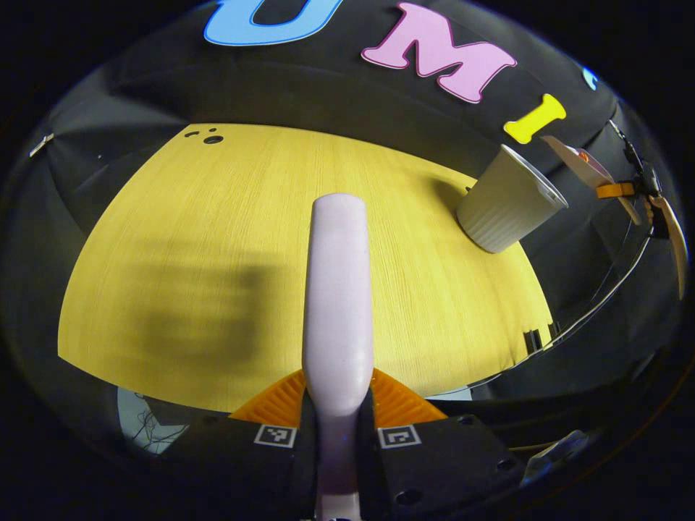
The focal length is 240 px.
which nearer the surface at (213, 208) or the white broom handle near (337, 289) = The white broom handle near (337, 289)
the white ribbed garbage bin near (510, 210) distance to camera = 40.9cm
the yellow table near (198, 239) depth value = 30.6cm
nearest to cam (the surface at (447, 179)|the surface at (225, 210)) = The surface at (225, 210)
